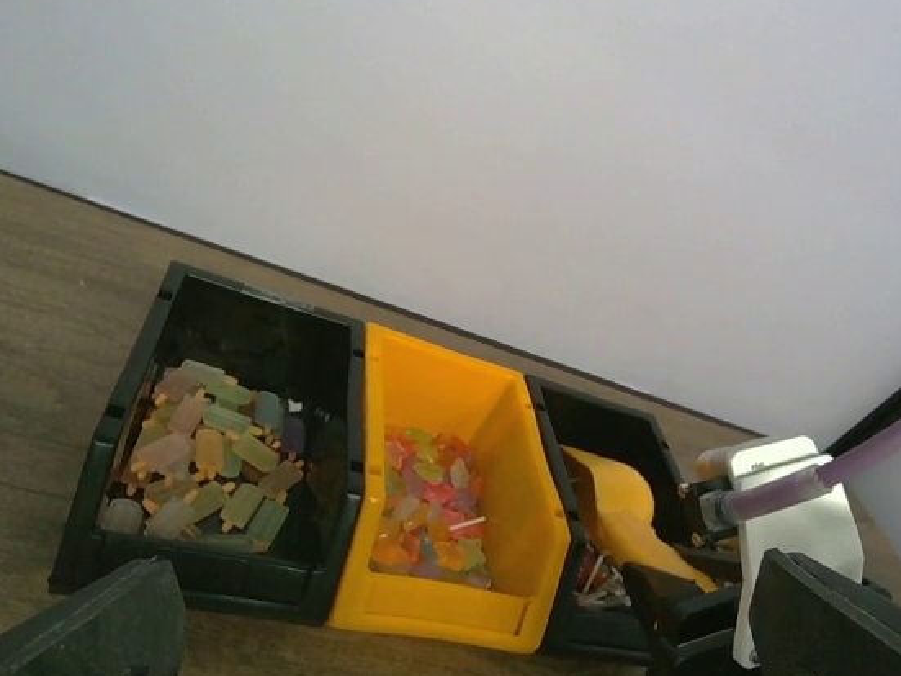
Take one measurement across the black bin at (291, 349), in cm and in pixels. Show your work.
Physical size ≈ 11.8 cm
Edge pixels: (100, 422), (360, 501)
Apparent size = √((360 - 100)² + (501 - 422)²) = 272 px
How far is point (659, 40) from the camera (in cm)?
49.3
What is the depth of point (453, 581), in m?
0.376
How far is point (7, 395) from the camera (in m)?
0.346
